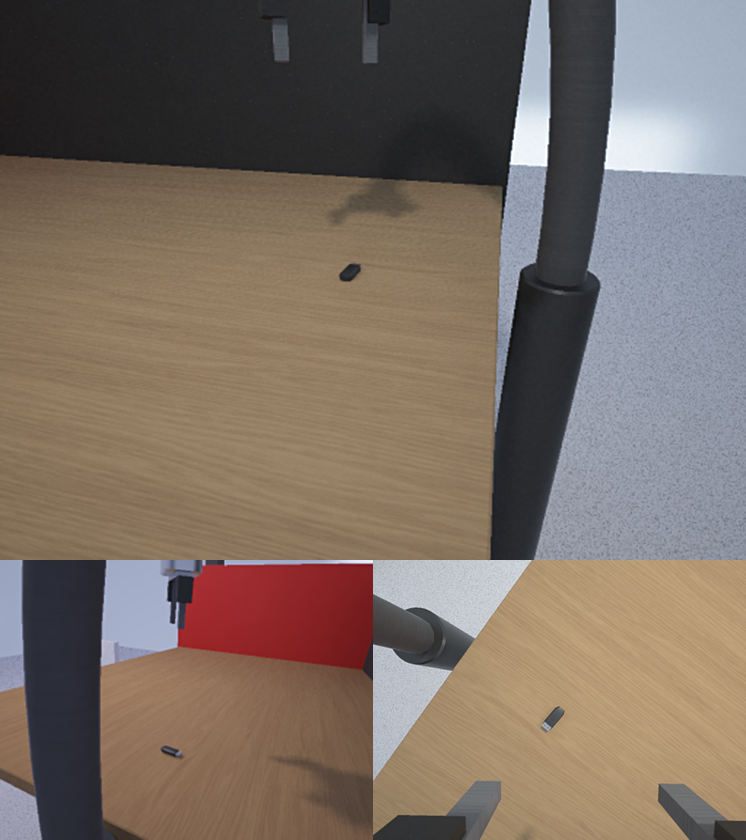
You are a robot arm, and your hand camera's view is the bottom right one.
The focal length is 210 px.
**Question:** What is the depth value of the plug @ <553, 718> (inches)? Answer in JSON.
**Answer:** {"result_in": 13.6}

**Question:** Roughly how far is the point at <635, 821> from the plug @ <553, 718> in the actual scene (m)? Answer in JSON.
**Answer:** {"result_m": 0.235}

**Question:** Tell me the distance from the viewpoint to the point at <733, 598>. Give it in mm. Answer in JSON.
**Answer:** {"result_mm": 347}

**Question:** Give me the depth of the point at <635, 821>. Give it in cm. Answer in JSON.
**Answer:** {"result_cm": 36.6}

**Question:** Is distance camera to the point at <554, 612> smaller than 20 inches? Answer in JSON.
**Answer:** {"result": true}

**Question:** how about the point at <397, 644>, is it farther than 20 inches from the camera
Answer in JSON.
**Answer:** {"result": false}

